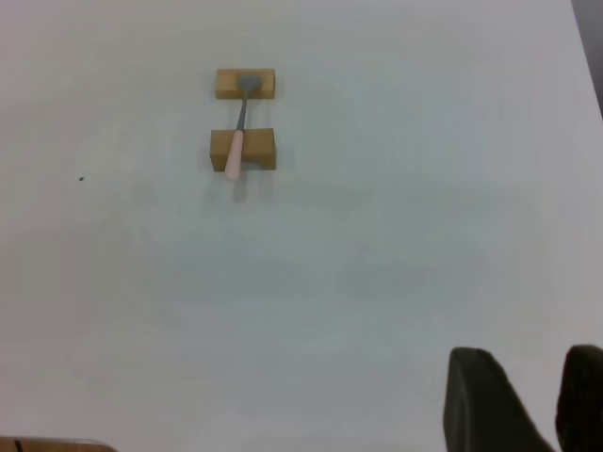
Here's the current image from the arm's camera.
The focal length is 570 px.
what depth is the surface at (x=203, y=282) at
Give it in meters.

0.499

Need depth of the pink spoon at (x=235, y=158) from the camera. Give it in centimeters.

52.9

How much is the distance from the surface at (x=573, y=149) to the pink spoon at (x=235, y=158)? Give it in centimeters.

33.2

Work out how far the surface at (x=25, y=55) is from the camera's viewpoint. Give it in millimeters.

625

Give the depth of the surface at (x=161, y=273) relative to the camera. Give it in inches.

19.8

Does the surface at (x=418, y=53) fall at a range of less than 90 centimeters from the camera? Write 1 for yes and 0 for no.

1

